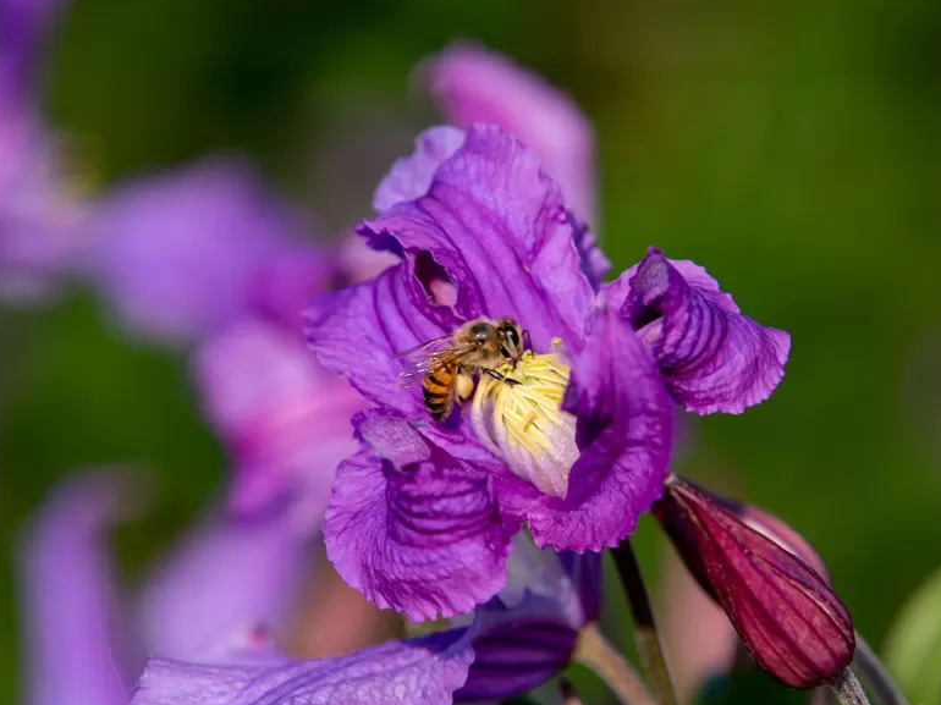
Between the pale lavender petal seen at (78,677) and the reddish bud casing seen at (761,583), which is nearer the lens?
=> Closer: the reddish bud casing
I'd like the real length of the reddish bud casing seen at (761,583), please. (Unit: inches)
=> It measures roughly 0.9 in.
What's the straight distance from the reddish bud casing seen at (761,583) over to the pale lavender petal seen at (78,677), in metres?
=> Best guess: 0.198 m.
